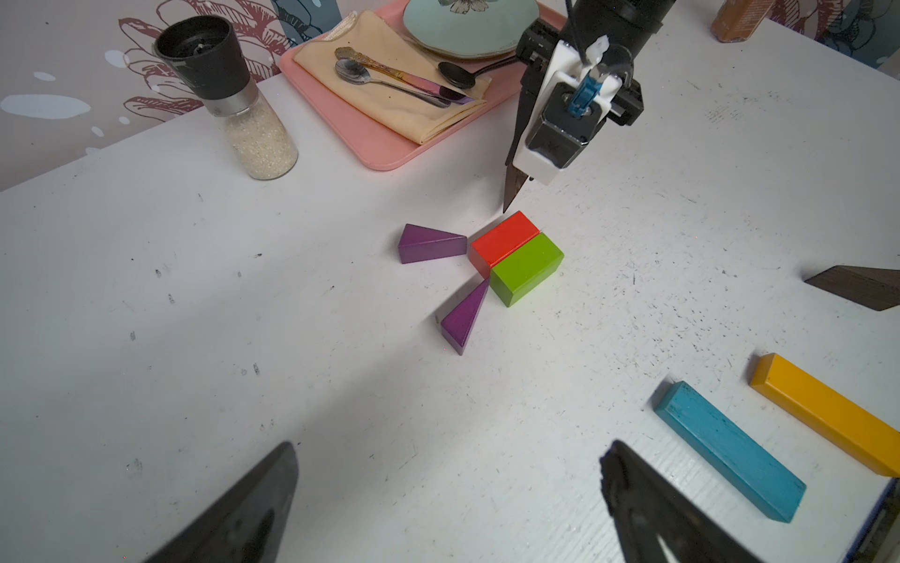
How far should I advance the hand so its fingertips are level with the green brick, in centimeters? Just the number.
18.8

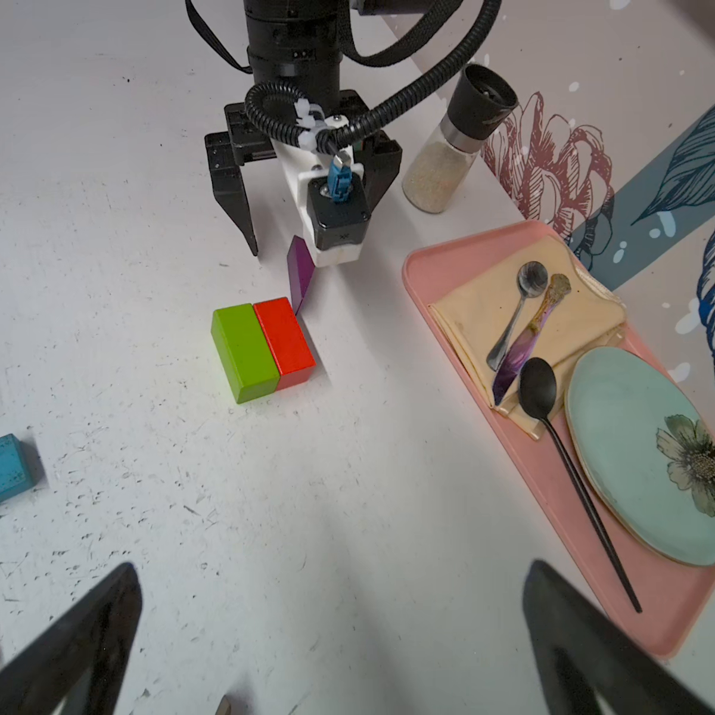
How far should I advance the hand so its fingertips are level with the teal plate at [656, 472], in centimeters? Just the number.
24.4

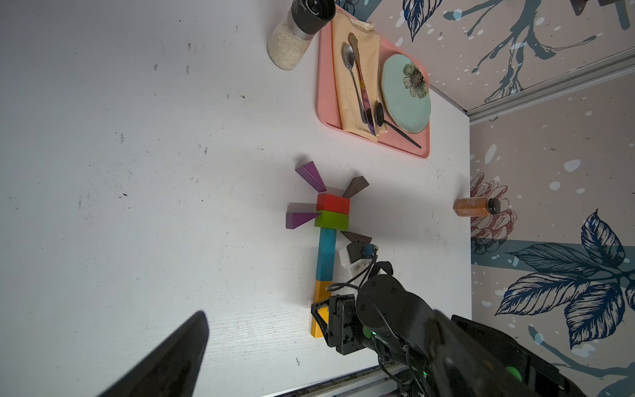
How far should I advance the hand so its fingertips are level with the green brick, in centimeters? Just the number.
29.1

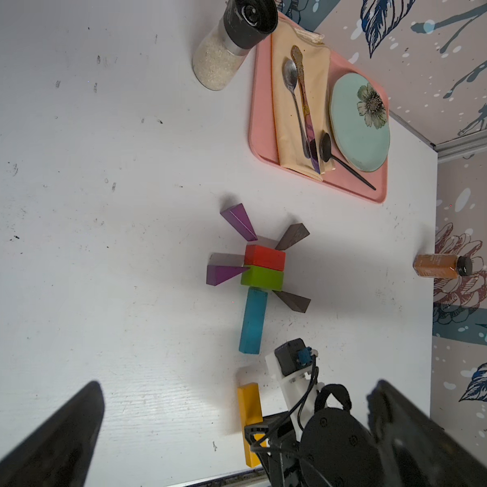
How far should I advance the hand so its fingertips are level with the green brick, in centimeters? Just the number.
28.7

